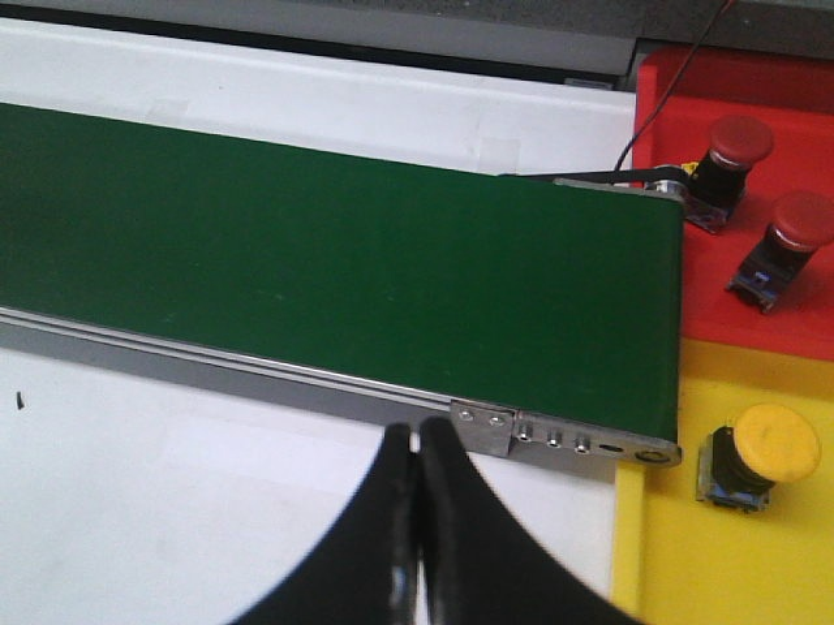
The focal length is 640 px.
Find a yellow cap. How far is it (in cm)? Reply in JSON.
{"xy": [777, 443], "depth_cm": 29.7}
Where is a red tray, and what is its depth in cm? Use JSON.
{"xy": [786, 91], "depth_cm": 48.8}
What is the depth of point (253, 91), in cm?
54.5
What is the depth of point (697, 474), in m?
0.362
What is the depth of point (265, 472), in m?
0.380
